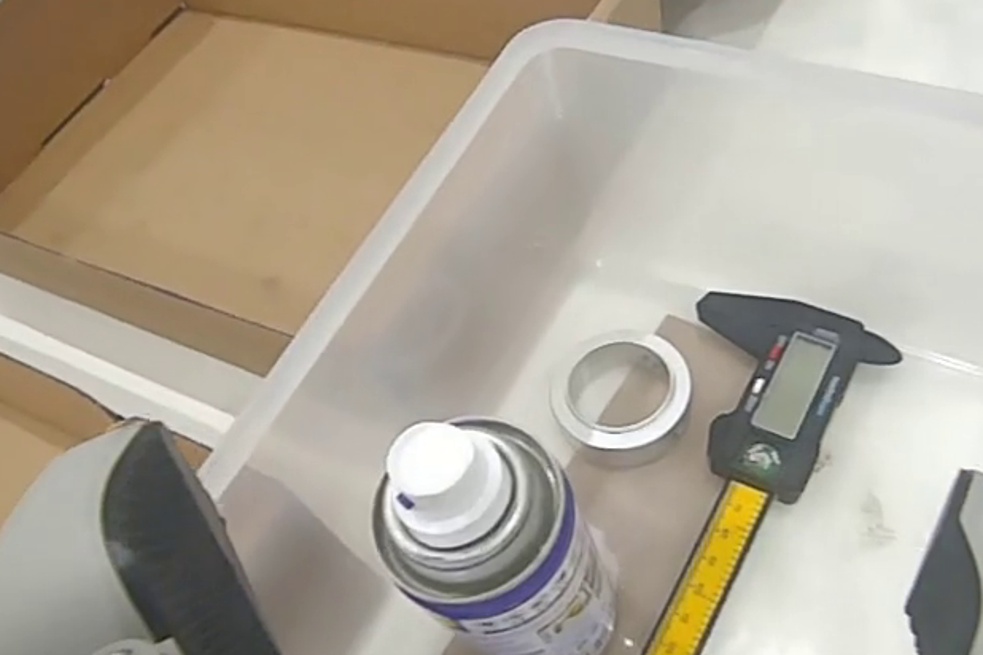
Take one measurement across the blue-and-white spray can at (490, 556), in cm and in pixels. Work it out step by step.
Physical span ≈ 4.1 cm
Opposite edges: (439, 620), (562, 470)
Span in pixels = √((562 - 439)² + (620 - 470)²) = 194 px
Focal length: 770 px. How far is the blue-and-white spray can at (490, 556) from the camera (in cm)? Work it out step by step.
Distance = focal length × physical span / span in pixels = 770 × 4.1 / 194 = 16.3 cm
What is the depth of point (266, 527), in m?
0.193
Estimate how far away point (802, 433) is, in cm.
24.5
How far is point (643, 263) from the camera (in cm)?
30.8
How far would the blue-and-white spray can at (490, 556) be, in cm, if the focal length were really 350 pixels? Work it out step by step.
Distance = focal length × physical span / span in pixels = 350 × 4.1 / 194 = 7.4 cm
